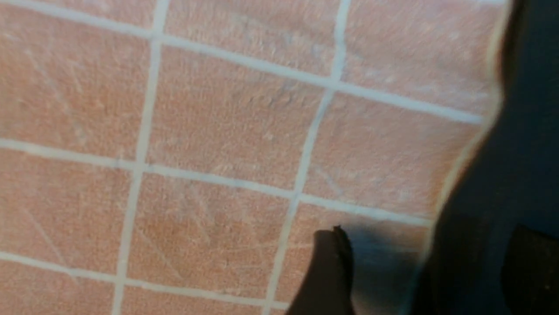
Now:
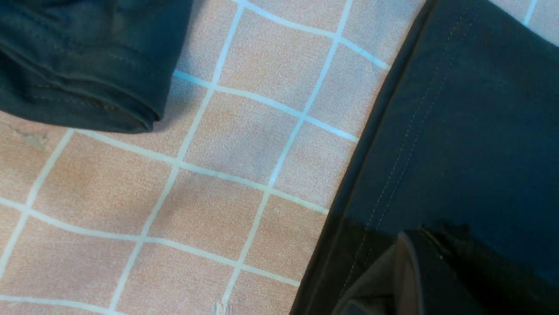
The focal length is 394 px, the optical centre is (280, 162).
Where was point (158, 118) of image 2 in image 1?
out of view
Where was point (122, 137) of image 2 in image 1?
out of view
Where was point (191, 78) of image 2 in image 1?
out of view
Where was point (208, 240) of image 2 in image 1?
out of view
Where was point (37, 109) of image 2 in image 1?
out of view
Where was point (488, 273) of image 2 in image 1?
on the gripper
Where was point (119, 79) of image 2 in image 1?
out of view
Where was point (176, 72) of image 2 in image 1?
out of view
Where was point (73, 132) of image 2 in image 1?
out of view
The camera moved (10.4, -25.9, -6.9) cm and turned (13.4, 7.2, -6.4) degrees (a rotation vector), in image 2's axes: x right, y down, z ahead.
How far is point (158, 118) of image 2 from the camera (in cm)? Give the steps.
Match in image 1: out of view, so can't triangulate
Depth ≈ 17.0 cm
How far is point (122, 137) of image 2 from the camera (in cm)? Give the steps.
Match in image 1: out of view, so can't triangulate
Depth ≈ 17.1 cm
